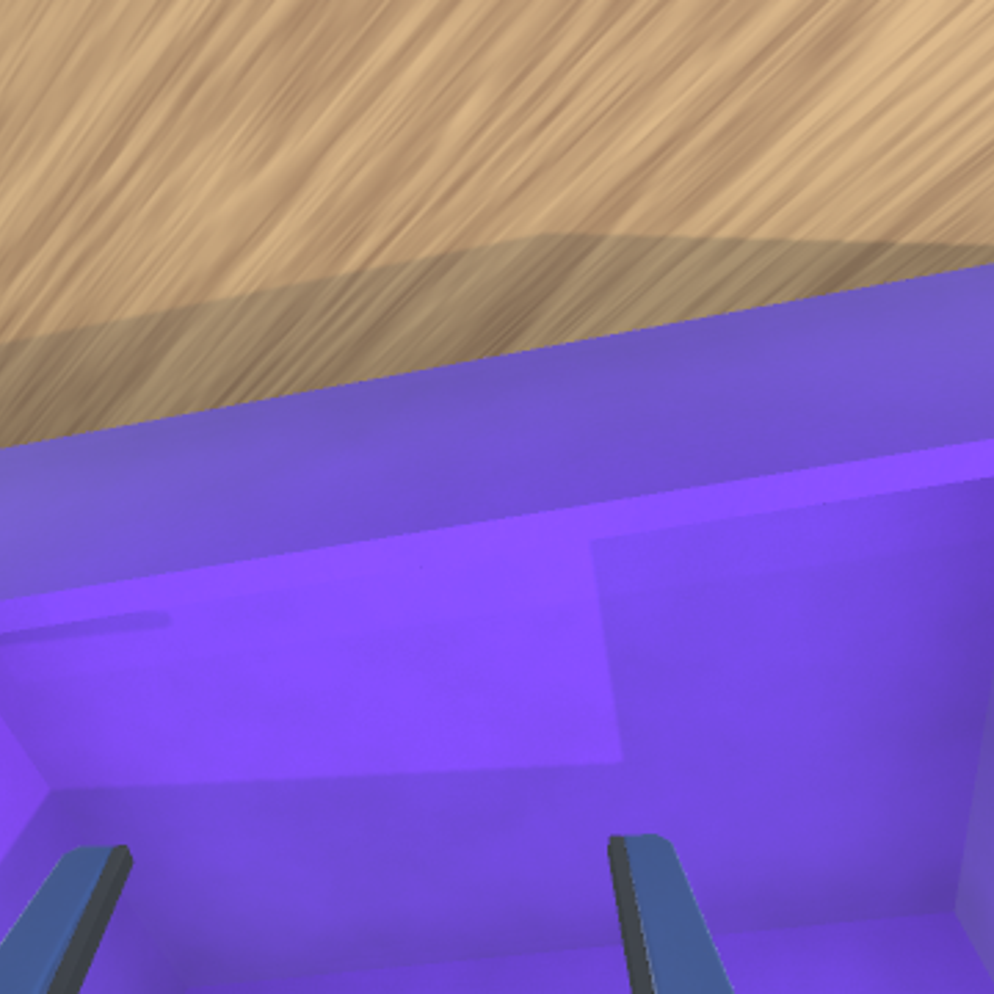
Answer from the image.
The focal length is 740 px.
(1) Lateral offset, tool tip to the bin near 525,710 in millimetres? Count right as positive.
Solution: +28
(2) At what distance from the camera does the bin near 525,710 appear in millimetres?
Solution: 181
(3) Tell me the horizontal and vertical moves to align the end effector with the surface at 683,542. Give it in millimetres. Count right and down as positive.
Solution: (+60, -14)
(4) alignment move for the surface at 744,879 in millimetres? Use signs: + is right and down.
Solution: (+91, +98)
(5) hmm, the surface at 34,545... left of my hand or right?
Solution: left
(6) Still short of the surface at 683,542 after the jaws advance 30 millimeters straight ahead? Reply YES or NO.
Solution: YES
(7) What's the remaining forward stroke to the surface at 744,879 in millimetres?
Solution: 55
